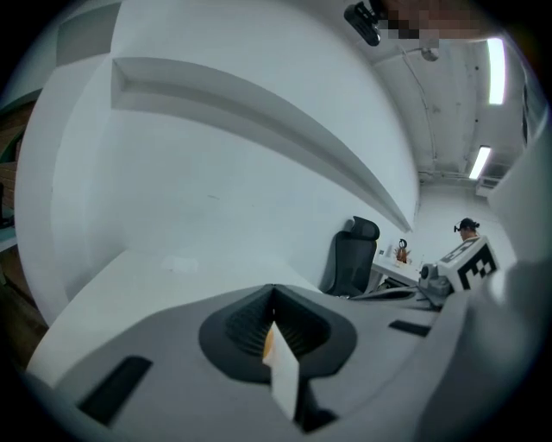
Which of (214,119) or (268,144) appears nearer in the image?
(214,119)

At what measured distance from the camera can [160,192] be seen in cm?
39.9

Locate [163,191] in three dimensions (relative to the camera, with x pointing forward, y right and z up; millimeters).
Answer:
(403, -433, 115)

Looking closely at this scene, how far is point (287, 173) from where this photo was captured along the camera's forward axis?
2.113 feet

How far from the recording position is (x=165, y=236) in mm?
430

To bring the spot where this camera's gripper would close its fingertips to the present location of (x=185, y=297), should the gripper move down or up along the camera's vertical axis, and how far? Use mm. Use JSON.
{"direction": "down", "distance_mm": 159}

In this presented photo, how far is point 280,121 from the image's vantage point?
21.64 inches

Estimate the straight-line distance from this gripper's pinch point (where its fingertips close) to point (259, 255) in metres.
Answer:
0.562

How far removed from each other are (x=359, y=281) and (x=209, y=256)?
1153mm

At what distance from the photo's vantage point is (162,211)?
413 mm

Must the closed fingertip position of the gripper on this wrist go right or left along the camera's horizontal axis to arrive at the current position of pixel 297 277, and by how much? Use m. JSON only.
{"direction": "right", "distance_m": 0.100}

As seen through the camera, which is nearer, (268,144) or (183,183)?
(183,183)

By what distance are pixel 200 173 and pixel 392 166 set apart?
1.580 m

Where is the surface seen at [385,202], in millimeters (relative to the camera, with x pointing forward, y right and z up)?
(1350, 1377, 234)

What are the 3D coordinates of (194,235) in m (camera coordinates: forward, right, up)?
(0.488, -0.338, -0.060)

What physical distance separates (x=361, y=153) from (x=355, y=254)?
758 millimetres

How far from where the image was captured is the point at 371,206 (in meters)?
1.167

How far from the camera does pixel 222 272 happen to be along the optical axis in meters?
0.474

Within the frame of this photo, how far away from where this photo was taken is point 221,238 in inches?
21.44

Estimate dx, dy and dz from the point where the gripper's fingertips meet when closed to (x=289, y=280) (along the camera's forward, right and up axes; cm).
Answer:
(44.6, 5.3, -21.5)

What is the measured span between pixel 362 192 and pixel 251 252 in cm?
107.7

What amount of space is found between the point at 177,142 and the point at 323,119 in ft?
2.097

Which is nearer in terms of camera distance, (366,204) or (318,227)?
(318,227)

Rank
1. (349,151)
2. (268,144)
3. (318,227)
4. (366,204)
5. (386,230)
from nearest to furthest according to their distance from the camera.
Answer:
(268,144) < (349,151) < (318,227) < (366,204) < (386,230)

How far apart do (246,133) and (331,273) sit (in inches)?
45.13

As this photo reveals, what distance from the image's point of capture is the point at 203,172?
46.5 cm

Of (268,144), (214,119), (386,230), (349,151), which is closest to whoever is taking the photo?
(214,119)
